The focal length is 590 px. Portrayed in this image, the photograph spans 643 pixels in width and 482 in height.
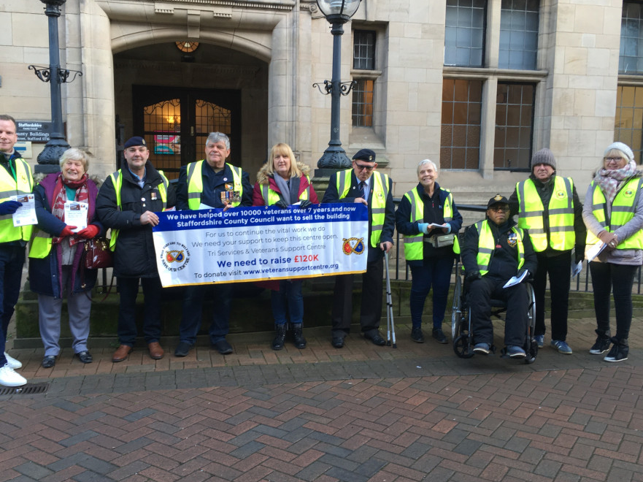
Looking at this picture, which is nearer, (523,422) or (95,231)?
(523,422)

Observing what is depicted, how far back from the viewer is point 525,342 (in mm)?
5422

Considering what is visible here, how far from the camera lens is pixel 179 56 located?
10.9 metres

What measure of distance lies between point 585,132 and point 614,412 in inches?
281

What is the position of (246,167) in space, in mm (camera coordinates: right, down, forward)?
(-1500, -1462, 11719)

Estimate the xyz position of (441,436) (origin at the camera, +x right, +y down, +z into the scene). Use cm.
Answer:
(81, 132, 401)

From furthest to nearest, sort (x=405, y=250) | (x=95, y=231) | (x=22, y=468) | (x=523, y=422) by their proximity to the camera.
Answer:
(x=405, y=250) → (x=95, y=231) → (x=523, y=422) → (x=22, y=468)

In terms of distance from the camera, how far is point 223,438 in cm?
389

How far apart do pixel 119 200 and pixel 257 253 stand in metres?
1.36

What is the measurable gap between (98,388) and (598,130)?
933 centimetres

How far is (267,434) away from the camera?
397 centimetres

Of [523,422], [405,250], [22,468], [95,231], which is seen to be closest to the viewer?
[22,468]

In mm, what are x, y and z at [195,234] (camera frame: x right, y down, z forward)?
(-1172, -58, 5472)

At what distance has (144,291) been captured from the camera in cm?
557

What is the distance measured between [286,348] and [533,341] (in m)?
2.34

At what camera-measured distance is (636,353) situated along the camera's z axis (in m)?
6.02

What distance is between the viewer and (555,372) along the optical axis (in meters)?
5.41

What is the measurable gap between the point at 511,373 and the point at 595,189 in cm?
199

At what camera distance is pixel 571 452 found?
3818 millimetres

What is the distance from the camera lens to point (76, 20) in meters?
8.20

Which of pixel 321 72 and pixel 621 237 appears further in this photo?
pixel 321 72

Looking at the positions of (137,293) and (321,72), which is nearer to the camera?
(137,293)

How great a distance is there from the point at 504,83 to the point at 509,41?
73cm
